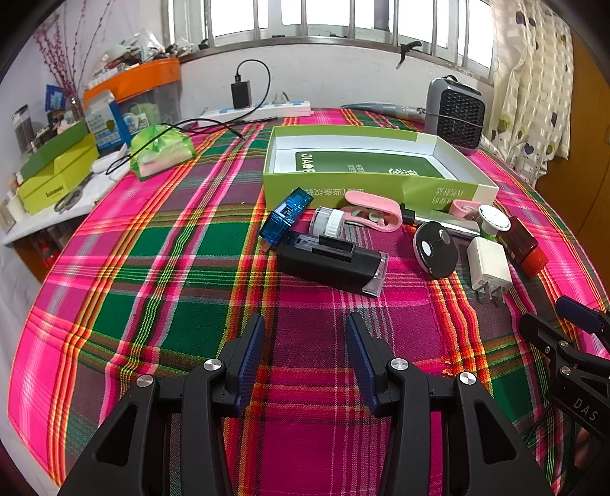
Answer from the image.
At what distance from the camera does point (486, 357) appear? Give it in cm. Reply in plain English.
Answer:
The distance from the camera to point (486, 357) is 10.3 cm.
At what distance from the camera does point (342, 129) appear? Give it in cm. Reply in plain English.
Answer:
The distance from the camera to point (342, 129) is 27.2 cm.
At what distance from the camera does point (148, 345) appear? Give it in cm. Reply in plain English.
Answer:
The distance from the camera to point (148, 345) is 11.4 cm.
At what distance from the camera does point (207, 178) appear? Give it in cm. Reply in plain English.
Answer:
The distance from the camera to point (207, 178) is 24.8 cm.
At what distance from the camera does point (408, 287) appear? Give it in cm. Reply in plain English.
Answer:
The distance from the camera to point (408, 287) is 14.1 cm.
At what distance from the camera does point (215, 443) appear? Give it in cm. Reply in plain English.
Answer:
The distance from the camera to point (215, 443) is 4.4 cm.
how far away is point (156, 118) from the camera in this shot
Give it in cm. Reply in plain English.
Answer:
In camera coordinates, point (156, 118) has a depth of 44.5 cm.
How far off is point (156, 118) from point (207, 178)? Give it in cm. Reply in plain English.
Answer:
Straight-line distance, point (207, 178) to point (156, 118): 43.9 cm.
